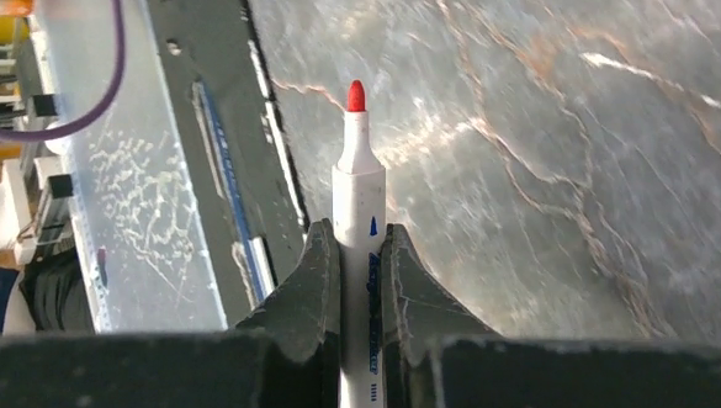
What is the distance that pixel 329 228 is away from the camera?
0.134 meters

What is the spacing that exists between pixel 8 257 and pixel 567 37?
1.095 metres

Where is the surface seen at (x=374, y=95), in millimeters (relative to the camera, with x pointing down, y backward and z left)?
(-40, -196, -5)

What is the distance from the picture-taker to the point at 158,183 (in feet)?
1.311

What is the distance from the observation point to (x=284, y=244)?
270mm

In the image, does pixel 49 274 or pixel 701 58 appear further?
pixel 49 274

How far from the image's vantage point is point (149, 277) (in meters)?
0.460

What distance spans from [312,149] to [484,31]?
104mm

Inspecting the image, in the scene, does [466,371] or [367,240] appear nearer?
[466,371]

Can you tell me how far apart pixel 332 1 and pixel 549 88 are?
10.3 centimetres

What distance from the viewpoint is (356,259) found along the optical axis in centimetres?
11.6

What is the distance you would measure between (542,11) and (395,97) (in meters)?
0.063

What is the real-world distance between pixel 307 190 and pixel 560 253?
0.418 ft

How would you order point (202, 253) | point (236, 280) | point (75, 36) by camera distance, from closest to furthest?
1. point (236, 280)
2. point (202, 253)
3. point (75, 36)

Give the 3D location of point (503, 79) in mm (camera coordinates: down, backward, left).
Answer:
(-36, -150, -41)

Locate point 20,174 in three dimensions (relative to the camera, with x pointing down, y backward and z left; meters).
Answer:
(-0.048, -0.862, 0.547)

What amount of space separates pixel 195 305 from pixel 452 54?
28.3cm

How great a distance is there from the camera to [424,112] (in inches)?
6.99

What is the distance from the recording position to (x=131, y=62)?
406 millimetres

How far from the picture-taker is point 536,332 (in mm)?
158

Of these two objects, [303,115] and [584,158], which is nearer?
[584,158]

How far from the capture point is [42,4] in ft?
2.130

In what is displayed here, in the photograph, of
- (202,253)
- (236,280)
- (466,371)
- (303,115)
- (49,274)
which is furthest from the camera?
(49,274)
